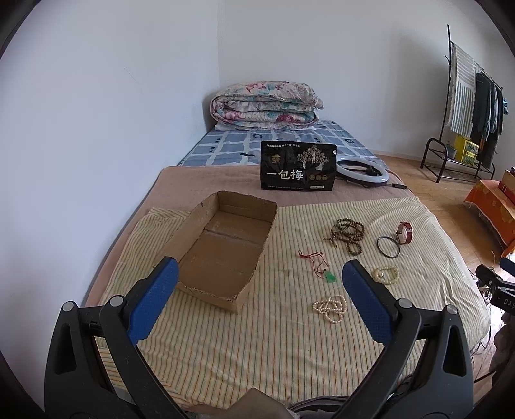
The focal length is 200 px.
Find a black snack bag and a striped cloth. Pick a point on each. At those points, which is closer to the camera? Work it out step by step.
Black snack bag: pixel (290, 166), depth ~ 58.3 cm
Striped cloth: pixel (208, 354), depth ~ 23.6 cm
Comparison: 23.6 < 58.3
Closer: striped cloth
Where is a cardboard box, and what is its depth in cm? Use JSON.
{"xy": [217, 246], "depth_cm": 41.6}
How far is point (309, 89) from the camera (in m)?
1.094
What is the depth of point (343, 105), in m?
1.548
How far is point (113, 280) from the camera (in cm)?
32.2
